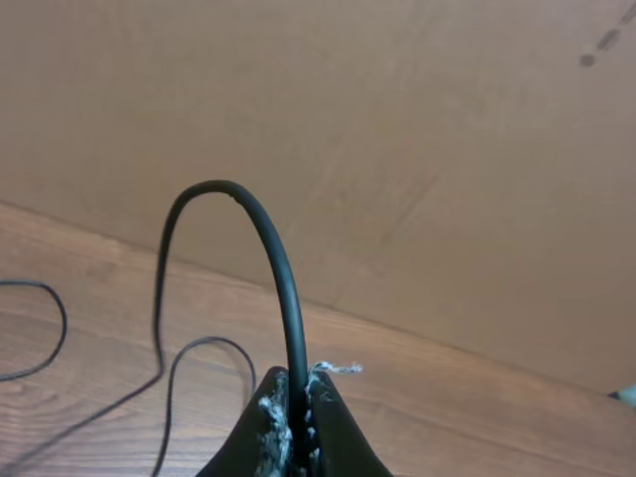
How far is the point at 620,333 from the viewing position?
810 mm

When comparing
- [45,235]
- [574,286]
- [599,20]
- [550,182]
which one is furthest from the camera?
[574,286]

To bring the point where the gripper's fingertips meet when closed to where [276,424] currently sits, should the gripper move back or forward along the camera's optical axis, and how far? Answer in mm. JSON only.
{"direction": "back", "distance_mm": 27}

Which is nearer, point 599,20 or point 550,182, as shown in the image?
point 599,20

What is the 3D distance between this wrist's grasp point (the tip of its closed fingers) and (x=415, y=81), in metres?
0.462

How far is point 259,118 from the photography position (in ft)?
1.737

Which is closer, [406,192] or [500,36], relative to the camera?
[500,36]

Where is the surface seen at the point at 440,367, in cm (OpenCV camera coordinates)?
(22.7, 24.0, 80.4)

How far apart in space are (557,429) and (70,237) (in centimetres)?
93.2

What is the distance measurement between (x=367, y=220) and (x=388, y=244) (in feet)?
0.201

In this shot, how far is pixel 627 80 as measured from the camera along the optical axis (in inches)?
18.84

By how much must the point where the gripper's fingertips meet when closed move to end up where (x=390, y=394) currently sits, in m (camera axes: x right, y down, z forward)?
(0.123, 0.224, 0.621)

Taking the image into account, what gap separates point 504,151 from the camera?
1.803ft

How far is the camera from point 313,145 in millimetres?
553

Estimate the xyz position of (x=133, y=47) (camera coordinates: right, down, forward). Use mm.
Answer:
(-206, -214, 472)

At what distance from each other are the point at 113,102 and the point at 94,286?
26.5cm

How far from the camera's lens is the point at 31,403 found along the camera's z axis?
1.591ft

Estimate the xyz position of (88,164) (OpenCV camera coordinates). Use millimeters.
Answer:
(-320, -102, 587)

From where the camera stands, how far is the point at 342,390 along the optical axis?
0.680 m

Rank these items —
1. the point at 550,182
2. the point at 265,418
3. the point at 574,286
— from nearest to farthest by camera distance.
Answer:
the point at 265,418
the point at 550,182
the point at 574,286

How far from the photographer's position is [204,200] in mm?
624

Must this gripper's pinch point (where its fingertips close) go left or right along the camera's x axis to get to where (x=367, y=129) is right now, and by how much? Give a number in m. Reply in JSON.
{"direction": "right", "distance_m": 0.065}

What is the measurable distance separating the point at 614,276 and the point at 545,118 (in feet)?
1.131

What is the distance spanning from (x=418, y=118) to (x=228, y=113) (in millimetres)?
230

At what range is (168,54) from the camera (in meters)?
0.477

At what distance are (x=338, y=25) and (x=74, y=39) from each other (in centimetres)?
29.3

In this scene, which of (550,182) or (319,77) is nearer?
(319,77)
